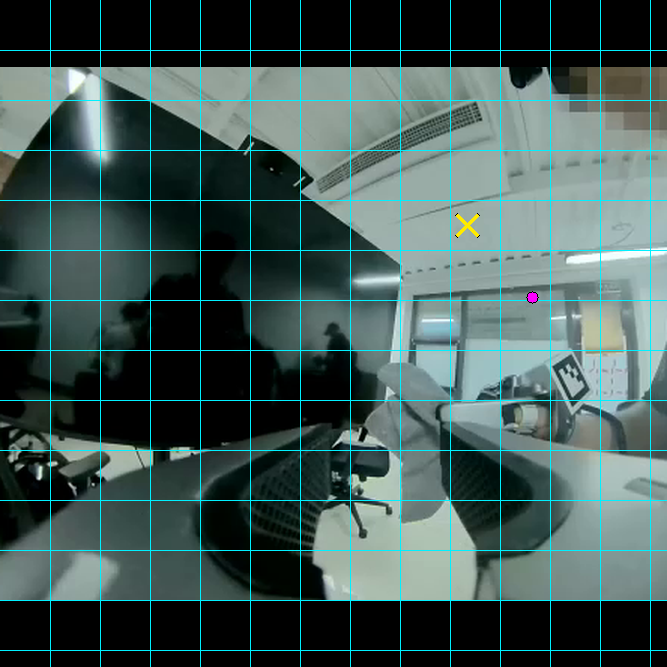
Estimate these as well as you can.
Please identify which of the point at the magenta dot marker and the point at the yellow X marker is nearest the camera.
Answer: the point at the yellow X marker
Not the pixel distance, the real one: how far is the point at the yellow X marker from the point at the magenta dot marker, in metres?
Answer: 1.65m
